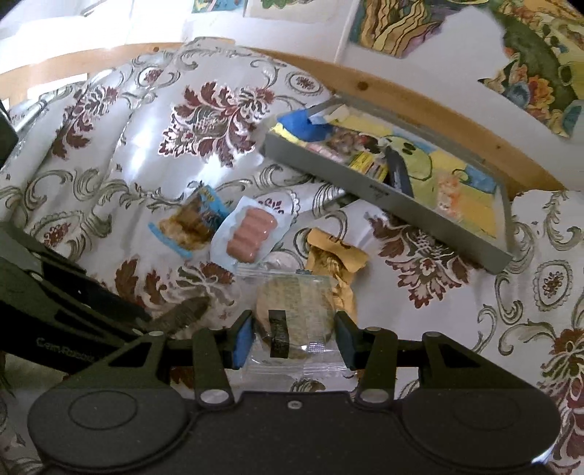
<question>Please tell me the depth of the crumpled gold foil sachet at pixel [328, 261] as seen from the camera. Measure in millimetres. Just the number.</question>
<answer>264</answer>
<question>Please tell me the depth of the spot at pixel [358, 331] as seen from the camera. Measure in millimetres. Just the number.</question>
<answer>105</answer>
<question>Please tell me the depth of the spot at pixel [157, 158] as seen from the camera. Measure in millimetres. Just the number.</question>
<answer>314</answer>
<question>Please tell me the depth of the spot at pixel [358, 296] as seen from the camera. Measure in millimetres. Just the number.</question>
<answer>261</answer>
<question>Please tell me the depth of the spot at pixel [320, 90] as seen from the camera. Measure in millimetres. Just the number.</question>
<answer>439</answer>
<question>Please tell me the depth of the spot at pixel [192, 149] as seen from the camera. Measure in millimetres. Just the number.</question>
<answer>327</answer>
